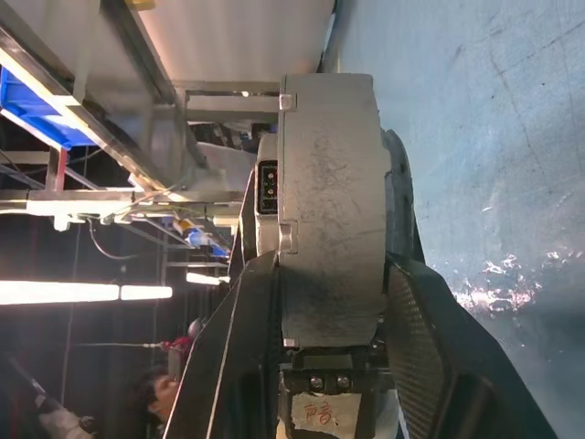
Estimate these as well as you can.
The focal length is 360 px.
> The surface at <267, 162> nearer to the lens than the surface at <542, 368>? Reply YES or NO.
YES
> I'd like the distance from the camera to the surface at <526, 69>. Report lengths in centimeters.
approx. 17.4 cm
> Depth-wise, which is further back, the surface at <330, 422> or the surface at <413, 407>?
the surface at <330, 422>
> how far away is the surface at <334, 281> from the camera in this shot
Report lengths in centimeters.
approx. 8.6 cm
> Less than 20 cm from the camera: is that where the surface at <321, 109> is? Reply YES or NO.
YES
